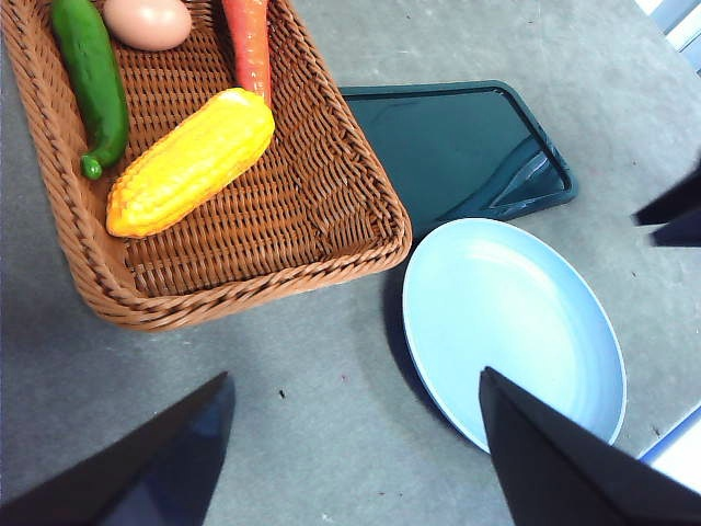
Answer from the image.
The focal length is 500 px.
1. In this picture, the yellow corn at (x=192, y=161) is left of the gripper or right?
My answer: left.
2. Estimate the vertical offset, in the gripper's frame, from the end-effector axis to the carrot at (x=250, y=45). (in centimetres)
In the end effector's frame, the vertical correction needed to align with the carrot at (x=250, y=45) is 9.3 cm up.
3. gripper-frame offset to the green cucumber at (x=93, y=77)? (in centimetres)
You'd move 16.9 cm left, 7.1 cm up and 23.3 cm forward.
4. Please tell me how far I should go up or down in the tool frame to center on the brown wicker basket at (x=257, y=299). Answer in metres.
Shift 0.039 m down.
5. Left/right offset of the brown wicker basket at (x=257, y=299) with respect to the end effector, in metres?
Best guess: 0.054 m left.
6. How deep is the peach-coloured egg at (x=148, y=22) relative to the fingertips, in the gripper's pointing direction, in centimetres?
The peach-coloured egg at (x=148, y=22) is 28.6 cm ahead.
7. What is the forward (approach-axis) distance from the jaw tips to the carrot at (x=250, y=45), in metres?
The carrot at (x=250, y=45): 0.299 m.
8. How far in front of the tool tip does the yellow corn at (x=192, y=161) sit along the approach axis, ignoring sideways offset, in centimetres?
Estimated 19.3 cm.
